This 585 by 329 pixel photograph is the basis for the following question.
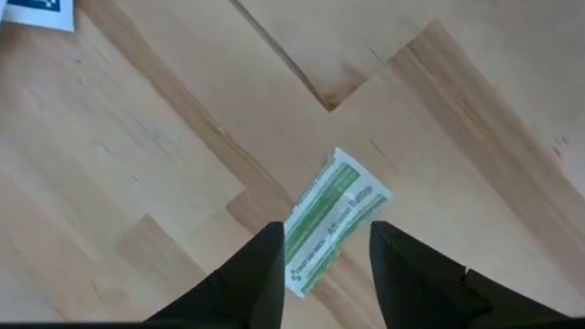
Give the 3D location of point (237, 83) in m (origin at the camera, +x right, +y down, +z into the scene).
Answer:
(-0.019, -0.028, 0.136)

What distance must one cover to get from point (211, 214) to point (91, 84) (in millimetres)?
68

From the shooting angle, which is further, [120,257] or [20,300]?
[20,300]

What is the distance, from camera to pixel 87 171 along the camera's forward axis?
0.16 metres

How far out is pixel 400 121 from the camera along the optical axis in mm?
126

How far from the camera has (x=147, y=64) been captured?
142 mm

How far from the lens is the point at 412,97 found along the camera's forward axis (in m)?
0.12

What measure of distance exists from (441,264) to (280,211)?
76mm

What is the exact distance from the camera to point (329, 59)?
126mm

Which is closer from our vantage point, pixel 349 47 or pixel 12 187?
pixel 349 47

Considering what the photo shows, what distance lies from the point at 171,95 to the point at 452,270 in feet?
0.37

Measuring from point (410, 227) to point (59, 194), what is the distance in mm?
150

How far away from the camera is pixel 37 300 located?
19.7 cm

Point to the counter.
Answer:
(539, 72)

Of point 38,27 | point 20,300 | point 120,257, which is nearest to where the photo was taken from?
point 38,27

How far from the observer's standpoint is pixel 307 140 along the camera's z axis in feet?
0.45

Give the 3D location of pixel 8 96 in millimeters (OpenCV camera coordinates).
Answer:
(-118, -28, 162)

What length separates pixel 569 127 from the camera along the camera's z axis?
114 millimetres
